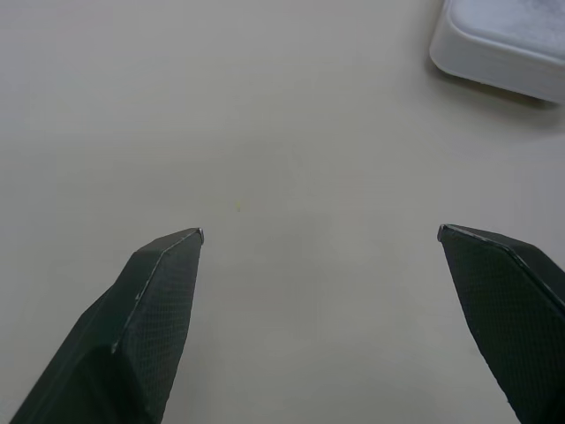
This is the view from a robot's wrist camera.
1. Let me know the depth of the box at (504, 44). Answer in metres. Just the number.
0.164
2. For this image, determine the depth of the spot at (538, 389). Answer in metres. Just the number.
0.063
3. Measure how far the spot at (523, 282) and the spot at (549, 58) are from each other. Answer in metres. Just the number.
0.150
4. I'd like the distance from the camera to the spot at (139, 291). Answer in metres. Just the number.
0.062
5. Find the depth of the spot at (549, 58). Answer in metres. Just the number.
0.160
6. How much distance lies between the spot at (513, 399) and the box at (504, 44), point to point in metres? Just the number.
0.163
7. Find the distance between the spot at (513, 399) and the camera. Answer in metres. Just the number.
0.069
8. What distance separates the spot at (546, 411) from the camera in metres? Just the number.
0.064
